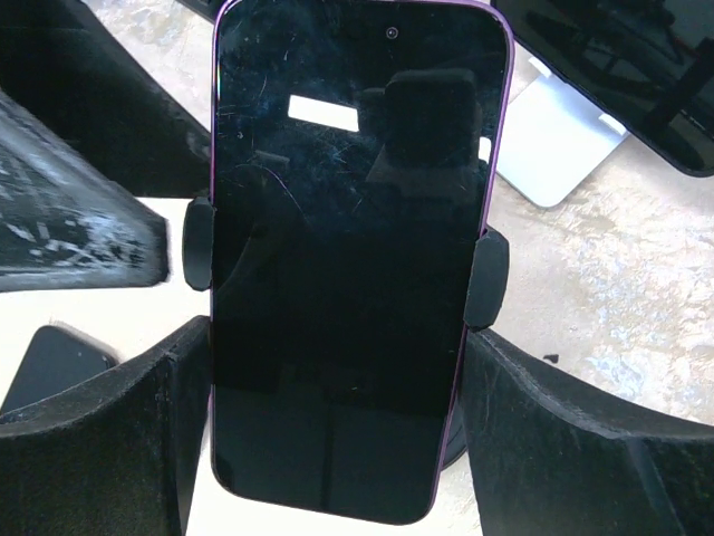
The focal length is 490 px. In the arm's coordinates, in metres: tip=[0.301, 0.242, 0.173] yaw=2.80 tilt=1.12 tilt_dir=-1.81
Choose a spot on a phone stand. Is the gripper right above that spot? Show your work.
Phone stand: pixel (559, 127)
Spot straight below the gripper: (335, 325)
Offset right in the picture ≈ 0.109 m
Offset up in the picture ≈ 0.138 m
Picture right, in the arm's axes = (cos(yaw), sin(yaw)) = (cos(2.80), sin(2.80)) = (-0.942, 0.335)
Picture up, in the arm's axes = (-sin(yaw), cos(yaw)) = (-0.335, -0.942)
Move = offset right × picture right + offset up × picture up = 0.109 × (-0.942, 0.335) + 0.138 × (-0.335, -0.942) = (-0.149, -0.093) m
Goal = tip + move = (0.301, 0.242) + (-0.149, -0.093) = (0.152, 0.149) m
Distance to move = √((-0.149)² + (-0.093)²) = 0.176 m
Lined up (within 0.02 m)? 0.176 ≥ 0.02, so no
